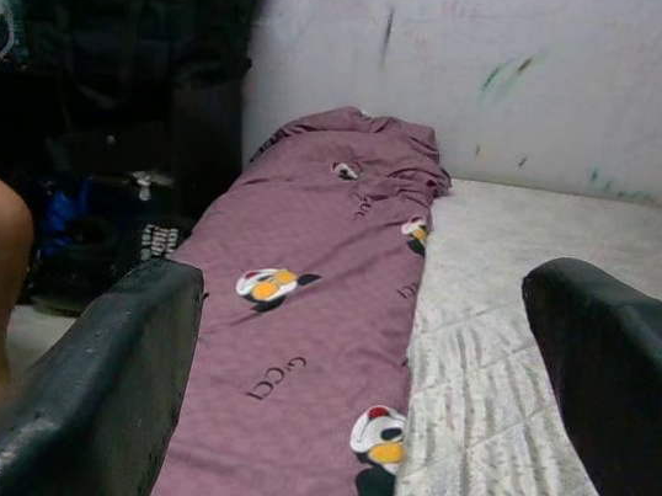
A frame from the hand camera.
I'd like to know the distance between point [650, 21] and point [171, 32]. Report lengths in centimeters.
103
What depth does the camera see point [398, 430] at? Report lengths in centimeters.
56
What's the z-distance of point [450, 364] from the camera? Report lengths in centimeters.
68
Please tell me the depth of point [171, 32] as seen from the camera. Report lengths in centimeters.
97
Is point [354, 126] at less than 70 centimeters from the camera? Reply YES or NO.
NO
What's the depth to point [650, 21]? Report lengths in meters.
1.11
